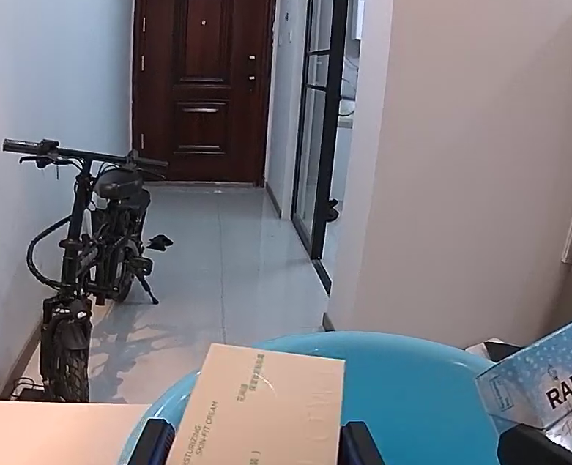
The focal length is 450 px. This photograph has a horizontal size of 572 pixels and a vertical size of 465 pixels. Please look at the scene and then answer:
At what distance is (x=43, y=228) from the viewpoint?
1718mm

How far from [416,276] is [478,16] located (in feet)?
3.14

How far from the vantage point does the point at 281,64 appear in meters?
3.42

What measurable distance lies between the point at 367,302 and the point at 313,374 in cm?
152.4

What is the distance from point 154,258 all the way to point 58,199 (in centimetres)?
71.3

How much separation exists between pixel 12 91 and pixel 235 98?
250.2 centimetres

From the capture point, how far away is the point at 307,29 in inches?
108.59

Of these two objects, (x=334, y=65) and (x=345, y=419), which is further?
(x=334, y=65)

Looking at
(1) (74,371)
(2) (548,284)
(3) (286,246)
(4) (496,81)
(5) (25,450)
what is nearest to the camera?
(5) (25,450)

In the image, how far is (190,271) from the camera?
7.760 feet

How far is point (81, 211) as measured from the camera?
1.17 m

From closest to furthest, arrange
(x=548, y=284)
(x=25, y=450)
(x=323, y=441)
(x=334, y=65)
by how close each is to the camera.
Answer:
(x=323, y=441) → (x=25, y=450) → (x=548, y=284) → (x=334, y=65)

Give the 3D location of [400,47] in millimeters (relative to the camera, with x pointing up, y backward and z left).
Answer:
(588, -1300, -361)

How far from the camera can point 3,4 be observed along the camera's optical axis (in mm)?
1155

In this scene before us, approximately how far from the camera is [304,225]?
2.87 meters

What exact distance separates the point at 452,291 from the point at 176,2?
3.15 meters

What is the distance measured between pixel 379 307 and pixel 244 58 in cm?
273.1

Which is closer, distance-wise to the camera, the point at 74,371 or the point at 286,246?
the point at 74,371

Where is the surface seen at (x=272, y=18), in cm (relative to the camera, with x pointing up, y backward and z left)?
(182.6, -351.2, 8.5)

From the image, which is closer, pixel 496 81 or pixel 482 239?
pixel 496 81

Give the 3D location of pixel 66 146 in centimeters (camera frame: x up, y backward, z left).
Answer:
(45.7, -197.9, 104.5)

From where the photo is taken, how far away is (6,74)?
4.150 ft

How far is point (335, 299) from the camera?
1.80 m
